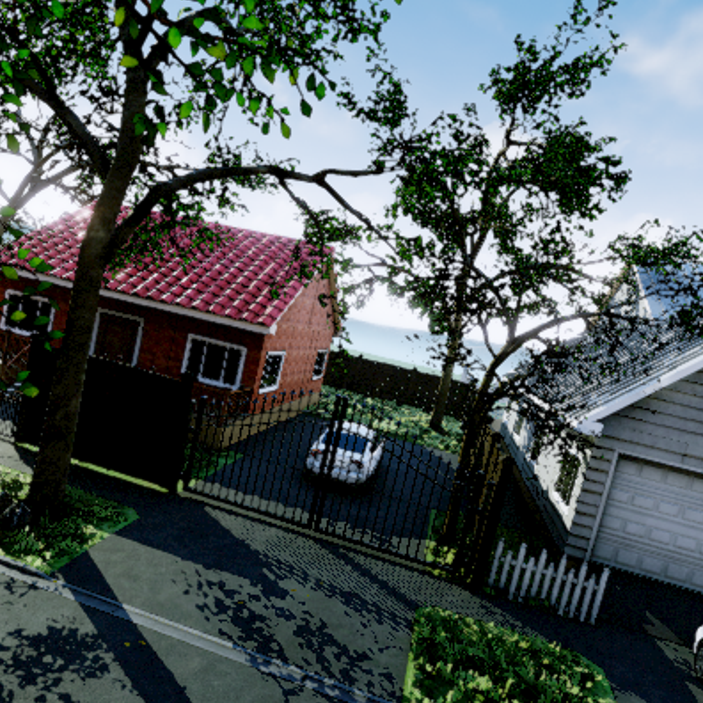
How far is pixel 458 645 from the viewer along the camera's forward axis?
28.7ft

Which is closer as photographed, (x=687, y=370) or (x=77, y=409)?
(x=77, y=409)

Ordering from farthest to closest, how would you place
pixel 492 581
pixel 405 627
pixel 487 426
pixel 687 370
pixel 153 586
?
1. pixel 487 426
2. pixel 687 370
3. pixel 492 581
4. pixel 405 627
5. pixel 153 586

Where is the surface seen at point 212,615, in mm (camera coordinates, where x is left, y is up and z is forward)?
(2068, -3885, 8068)

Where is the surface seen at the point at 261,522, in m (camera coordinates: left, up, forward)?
(1.92, -3.62, 11.68)

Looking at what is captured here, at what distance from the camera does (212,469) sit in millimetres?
14098

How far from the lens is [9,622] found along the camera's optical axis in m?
6.82

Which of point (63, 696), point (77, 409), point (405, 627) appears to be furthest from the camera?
point (77, 409)

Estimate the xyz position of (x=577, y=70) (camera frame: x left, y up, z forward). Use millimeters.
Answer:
(-6658, 8322, 17721)

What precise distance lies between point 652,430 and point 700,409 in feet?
3.27

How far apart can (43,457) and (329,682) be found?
612 centimetres

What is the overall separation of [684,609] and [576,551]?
213cm

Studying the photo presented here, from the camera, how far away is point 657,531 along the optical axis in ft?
40.4

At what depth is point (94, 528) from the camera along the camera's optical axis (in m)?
9.72

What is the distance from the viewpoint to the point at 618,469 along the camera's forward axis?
489 inches

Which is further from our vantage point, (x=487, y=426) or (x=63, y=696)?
(x=487, y=426)

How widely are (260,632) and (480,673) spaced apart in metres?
3.27

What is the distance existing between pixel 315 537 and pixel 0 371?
10.6m

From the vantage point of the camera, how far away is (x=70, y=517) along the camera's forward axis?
9.88m

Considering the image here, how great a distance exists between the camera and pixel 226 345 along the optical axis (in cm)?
1770

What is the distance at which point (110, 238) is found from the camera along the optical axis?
32.6ft

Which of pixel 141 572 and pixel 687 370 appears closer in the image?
pixel 141 572

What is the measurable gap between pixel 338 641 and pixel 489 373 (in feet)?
22.8
